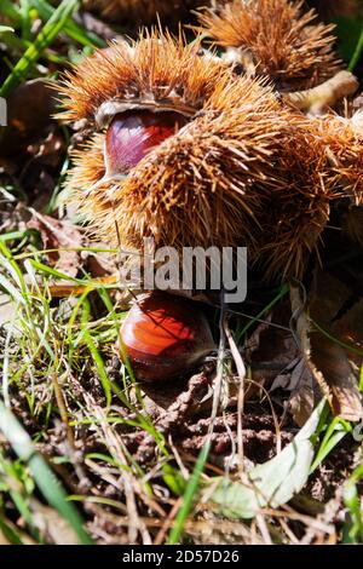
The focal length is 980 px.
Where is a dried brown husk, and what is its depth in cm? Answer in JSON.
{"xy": [203, 159], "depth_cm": 28.0}
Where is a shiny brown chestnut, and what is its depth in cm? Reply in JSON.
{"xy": [165, 337], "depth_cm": 30.7}
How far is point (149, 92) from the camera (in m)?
0.293
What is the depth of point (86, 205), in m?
0.312
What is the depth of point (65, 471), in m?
0.272
